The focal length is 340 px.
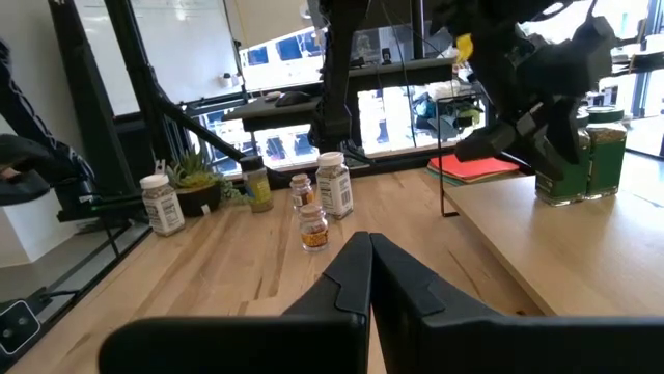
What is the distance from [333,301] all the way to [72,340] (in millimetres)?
459

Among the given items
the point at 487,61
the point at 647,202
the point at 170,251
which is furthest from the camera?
the point at 170,251

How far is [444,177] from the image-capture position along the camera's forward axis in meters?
0.678

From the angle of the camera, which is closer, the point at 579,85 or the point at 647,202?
the point at 579,85

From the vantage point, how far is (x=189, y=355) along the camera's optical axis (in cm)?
3.6

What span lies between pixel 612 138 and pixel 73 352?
64.9cm

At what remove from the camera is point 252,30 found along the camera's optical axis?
913 mm

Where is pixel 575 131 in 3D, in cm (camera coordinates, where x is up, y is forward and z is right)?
(6.3, 35.6, 25.2)

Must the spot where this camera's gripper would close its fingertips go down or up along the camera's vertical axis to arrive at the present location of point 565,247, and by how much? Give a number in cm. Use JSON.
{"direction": "down", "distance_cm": 3.8}

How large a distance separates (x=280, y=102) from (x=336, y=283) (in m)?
0.684

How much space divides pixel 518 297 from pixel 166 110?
70.4 centimetres

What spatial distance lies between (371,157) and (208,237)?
42.5 centimetres

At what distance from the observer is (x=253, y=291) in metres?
0.414

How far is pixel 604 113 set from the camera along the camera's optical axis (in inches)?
15.18

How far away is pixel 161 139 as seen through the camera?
71.2 cm

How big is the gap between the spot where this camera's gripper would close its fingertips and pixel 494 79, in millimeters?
299

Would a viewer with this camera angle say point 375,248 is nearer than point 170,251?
Yes

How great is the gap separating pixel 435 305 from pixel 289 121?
71.4 centimetres

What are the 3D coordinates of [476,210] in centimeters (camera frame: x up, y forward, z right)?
(-2.5, 43.6, 17.8)

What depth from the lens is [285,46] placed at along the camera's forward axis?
2.978 ft

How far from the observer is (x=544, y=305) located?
272mm

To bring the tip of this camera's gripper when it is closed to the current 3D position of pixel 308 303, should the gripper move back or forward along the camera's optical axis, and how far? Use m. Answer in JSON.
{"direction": "back", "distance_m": 0.047}

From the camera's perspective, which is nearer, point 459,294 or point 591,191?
point 459,294

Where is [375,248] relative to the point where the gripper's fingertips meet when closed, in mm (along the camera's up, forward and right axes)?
(3, -18, -1)

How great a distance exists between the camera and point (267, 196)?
0.659m

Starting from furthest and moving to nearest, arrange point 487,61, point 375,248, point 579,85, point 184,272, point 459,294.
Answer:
point 184,272
point 487,61
point 579,85
point 375,248
point 459,294

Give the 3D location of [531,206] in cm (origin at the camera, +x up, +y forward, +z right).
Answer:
(-2.0, 42.6, 24.5)
